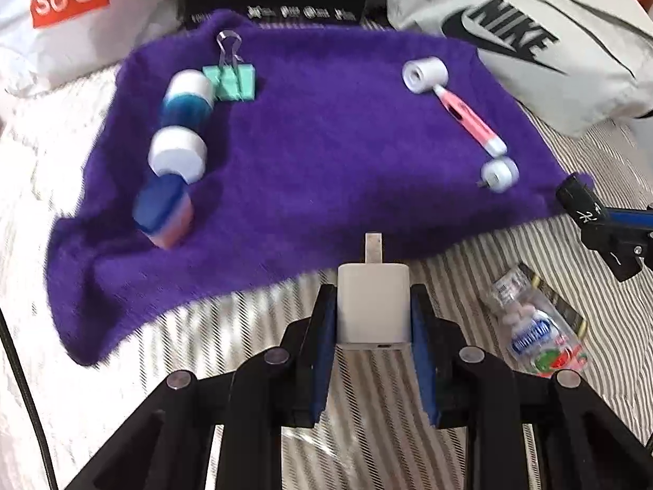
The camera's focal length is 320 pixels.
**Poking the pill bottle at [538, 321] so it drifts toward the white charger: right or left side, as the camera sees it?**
right

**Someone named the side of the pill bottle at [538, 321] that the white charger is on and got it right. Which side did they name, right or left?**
left

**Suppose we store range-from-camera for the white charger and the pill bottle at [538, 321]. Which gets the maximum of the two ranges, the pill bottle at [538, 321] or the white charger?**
the pill bottle

